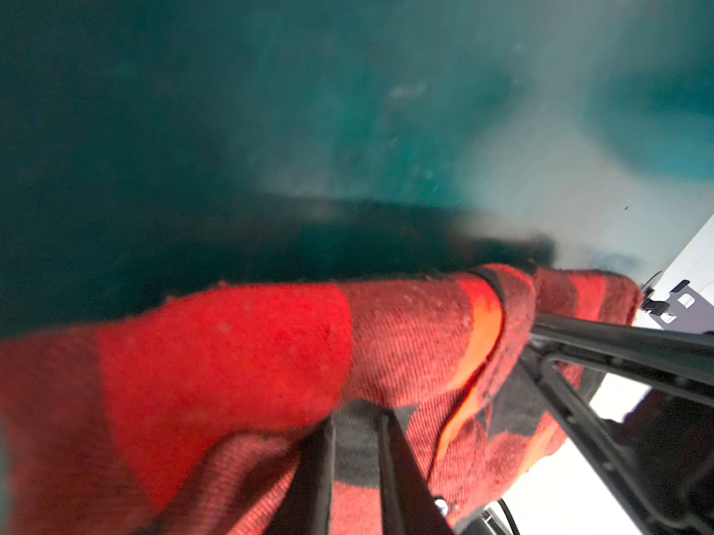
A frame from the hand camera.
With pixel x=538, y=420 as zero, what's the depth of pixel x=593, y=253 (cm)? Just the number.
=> 4.9
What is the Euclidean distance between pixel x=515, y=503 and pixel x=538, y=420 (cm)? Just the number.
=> 71.0
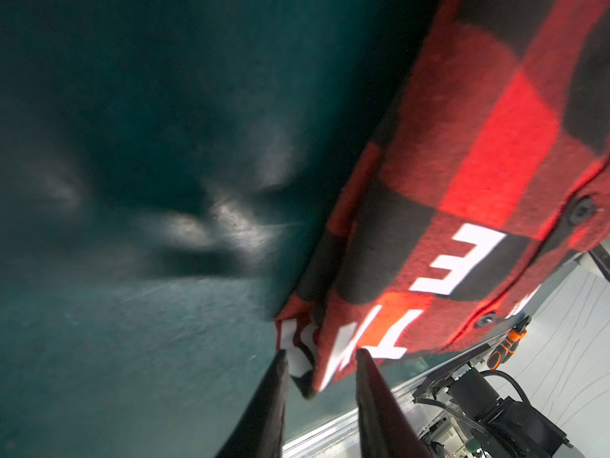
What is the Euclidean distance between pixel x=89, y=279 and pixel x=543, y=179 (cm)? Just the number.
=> 15.2
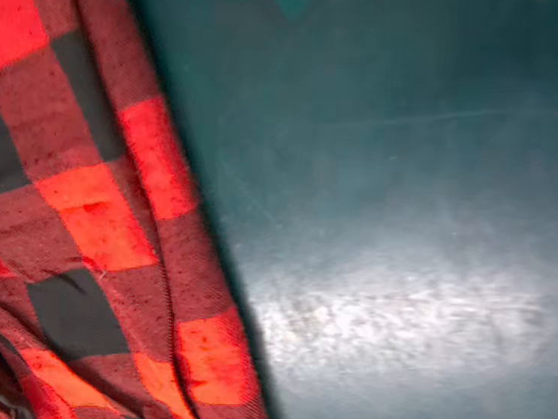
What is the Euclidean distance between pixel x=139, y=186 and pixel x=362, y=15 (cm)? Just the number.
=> 9.2
